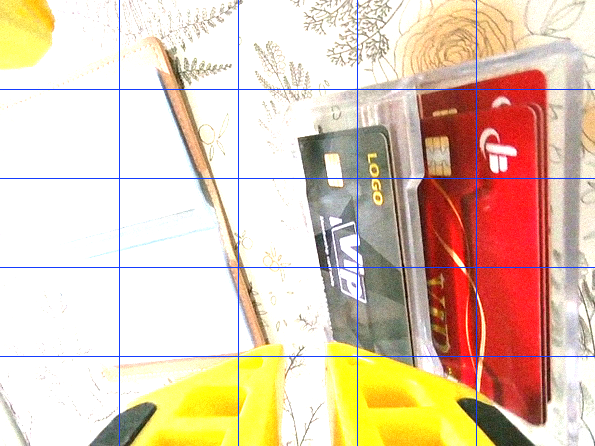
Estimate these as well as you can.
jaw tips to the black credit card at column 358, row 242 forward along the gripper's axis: 0.04 m
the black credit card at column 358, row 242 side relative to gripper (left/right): Right
